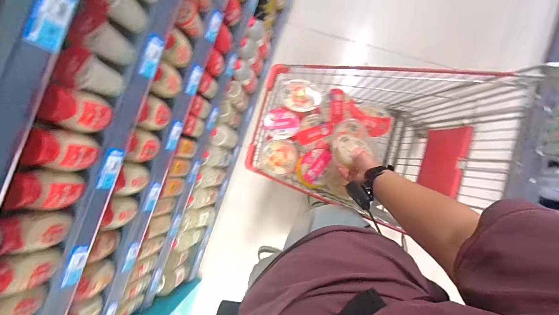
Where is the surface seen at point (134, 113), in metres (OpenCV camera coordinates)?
(-0.361, -0.110, 0.619)

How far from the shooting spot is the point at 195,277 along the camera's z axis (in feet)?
4.747

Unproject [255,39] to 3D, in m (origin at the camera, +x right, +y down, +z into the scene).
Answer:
(-0.114, -0.558, 1.172)

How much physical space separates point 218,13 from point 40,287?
882mm

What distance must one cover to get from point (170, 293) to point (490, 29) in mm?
2401

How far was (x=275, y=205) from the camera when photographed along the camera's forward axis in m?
1.817

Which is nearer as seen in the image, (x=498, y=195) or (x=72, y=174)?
(x=72, y=174)

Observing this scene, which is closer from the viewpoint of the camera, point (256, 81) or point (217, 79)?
point (217, 79)

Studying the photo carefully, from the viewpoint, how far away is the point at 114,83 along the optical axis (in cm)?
55.4

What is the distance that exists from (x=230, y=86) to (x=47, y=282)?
0.887 meters

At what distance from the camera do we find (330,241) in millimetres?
416

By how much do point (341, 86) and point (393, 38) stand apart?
132.4 cm

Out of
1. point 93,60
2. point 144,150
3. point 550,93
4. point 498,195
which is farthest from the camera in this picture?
point 550,93

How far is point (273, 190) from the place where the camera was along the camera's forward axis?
5.956ft

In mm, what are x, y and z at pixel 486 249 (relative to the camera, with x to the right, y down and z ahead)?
(215, 96, 258)

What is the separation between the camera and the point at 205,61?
2.816 feet

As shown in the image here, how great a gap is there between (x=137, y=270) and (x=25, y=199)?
56.4 cm

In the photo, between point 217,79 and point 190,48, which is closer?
point 190,48

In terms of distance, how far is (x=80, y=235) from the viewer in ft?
1.923

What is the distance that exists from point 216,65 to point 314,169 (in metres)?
0.567

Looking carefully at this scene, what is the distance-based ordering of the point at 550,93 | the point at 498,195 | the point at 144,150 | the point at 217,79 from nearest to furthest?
the point at 498,195 → the point at 144,150 → the point at 217,79 → the point at 550,93

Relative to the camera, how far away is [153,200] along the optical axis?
32.60 inches

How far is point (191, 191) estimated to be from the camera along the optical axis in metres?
1.115
